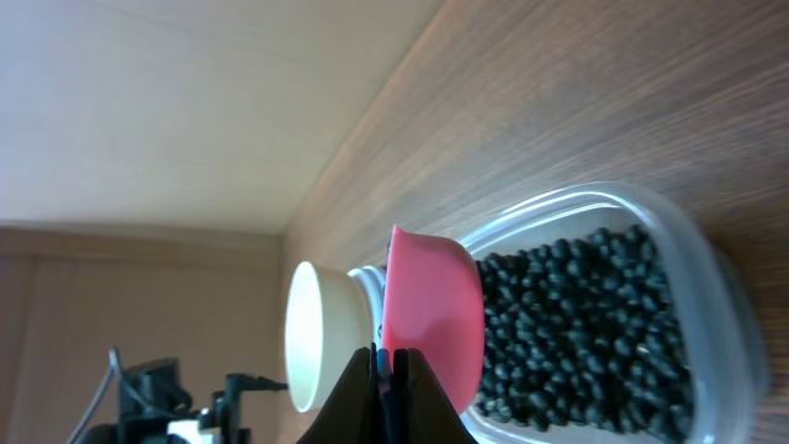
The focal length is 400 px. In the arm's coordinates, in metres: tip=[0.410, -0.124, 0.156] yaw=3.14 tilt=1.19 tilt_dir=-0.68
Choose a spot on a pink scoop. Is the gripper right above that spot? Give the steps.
Pink scoop: at (434, 318)
Spot straight below the gripper: (694, 341)
Error right in the image ≈ -0.015 m
Error up in the image ≈ 0.011 m
Image right, in the arm's axes = (cos(yaw), sin(yaw)) = (cos(3.14), sin(3.14)) = (-1.000, 0.002)
Image up, in the arm's axes = (-sin(yaw), cos(yaw)) = (-0.002, -1.000)
Move = error right × image right + error up × image up = -0.015 × (-1.000, 0.002) + 0.011 × (-0.002, -1.000) = (0.015, -0.011) m
Goal = tip + move = (0.410, -0.124) + (0.015, -0.011) = (0.425, -0.135) m
Distance to move = √(0.015² + (-0.011)²) = 0.019 m
Lined up (within 0.02 m)? 0.019 < 0.02, so yes
